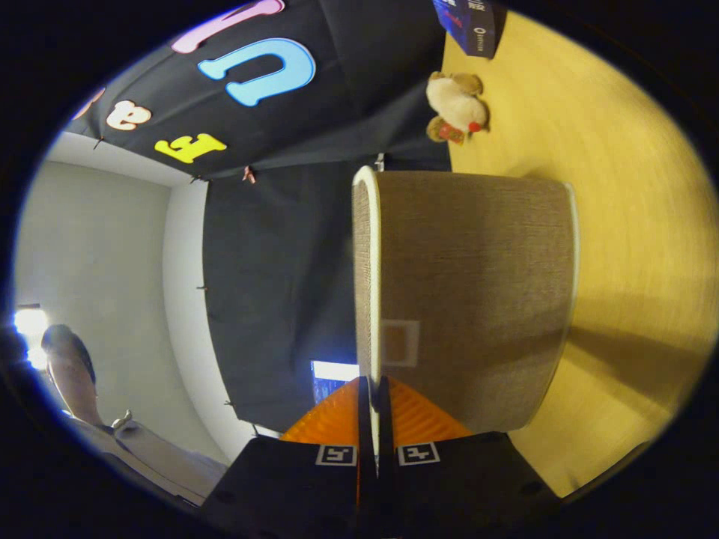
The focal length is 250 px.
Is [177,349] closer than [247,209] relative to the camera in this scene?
No

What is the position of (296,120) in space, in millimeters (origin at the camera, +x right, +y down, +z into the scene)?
(-256, -675, 775)

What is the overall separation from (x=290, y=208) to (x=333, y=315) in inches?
24.53

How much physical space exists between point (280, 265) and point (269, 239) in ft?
0.546

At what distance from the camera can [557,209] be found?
0.407 ft

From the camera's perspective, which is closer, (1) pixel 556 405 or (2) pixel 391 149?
(1) pixel 556 405

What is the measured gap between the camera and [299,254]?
1126 millimetres

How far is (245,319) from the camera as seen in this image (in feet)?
4.102

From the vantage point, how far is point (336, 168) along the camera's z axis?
3.465 feet

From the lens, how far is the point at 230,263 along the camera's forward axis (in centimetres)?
126.9

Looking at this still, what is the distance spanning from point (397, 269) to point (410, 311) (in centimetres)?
2.8

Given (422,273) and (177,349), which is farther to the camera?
(177,349)

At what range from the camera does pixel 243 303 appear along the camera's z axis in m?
1.248

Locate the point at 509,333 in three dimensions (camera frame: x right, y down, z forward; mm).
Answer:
(100, 48, 136)

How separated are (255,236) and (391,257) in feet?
4.039

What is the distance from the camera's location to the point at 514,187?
4.84 inches

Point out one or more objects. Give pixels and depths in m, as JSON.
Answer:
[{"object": "box lid", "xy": [466, 284], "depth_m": 0.131}]

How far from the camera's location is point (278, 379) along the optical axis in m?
1.219
